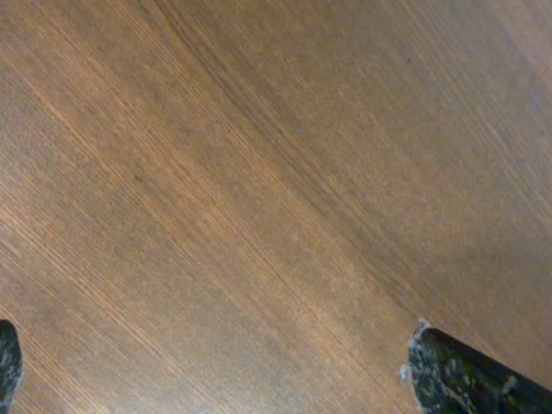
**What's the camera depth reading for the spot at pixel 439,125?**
Maybe 0.403 m.

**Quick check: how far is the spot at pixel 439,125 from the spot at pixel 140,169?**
Just about 0.278 m.

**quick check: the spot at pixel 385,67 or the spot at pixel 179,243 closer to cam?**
the spot at pixel 179,243

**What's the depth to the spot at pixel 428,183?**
It's about 0.397 m away.

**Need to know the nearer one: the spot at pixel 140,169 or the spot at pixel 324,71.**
The spot at pixel 140,169.

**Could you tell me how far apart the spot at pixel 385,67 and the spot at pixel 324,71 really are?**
About 0.061 m.

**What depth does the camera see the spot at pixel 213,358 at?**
Close to 0.319 m.

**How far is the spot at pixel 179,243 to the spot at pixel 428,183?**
Roughly 0.235 m in a straight line.

